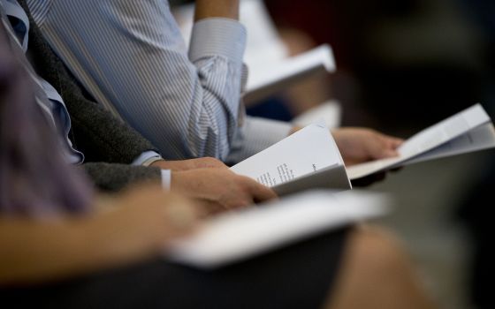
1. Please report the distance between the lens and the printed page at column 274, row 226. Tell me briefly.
The printed page at column 274, row 226 has a depth from the camera of 115.1 cm.
